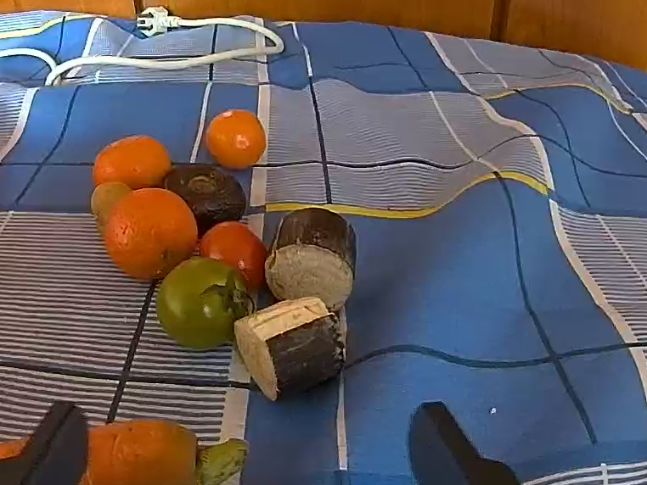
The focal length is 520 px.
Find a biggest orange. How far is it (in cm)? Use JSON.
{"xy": [149, 231], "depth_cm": 21.1}
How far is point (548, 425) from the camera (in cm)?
15.7
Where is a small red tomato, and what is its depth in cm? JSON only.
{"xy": [234, 252], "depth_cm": 20.7}
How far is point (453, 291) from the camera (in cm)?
20.8
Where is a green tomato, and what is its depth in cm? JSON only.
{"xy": [203, 303], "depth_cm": 18.4}
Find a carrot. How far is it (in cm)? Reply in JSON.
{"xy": [122, 475], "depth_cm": 12.9}
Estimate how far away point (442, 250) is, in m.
0.227
